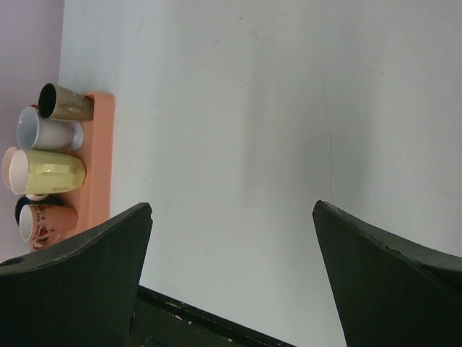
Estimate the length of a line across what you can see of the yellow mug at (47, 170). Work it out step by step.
Physical span ≈ 7.8 cm
Edges: (47, 152), (47, 193)
Span in pixels = 193 - 152 = 41 px
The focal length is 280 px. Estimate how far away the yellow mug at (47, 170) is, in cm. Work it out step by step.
Depth = focal length * physical span / span in pixels = 280 * 7.8 / 41 = 53.3 cm
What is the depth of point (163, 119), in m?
0.500
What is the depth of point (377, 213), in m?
0.318
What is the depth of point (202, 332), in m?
0.442
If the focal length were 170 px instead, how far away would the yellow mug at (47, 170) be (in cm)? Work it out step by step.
Depth = focal length * physical span / span in pixels = 170 * 7.8 / 41 = 32.3 cm
